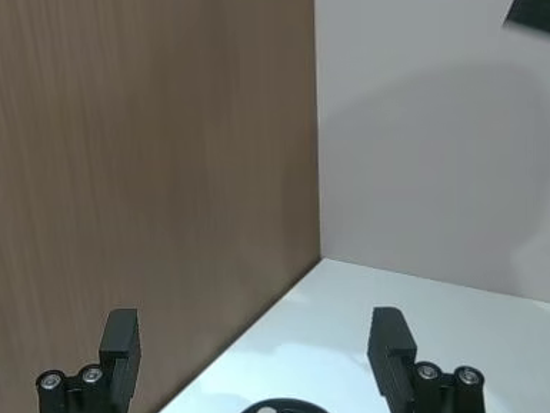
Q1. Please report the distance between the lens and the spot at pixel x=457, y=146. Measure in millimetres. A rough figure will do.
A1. 636 millimeters

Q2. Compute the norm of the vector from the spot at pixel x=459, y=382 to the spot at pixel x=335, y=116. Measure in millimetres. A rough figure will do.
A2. 556 millimeters

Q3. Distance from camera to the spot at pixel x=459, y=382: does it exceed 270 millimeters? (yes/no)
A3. No

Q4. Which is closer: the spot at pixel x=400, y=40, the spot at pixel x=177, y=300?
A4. The spot at pixel x=177, y=300

